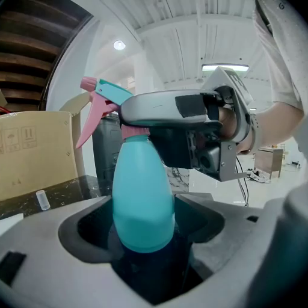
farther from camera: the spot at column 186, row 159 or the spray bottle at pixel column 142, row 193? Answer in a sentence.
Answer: That's the spot at column 186, row 159.
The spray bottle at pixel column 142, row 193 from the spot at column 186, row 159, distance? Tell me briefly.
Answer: roughly 10.3 cm
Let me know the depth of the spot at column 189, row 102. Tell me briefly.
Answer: About 7.3 cm.
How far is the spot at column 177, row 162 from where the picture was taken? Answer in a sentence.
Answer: It's roughly 15.2 cm from the lens.
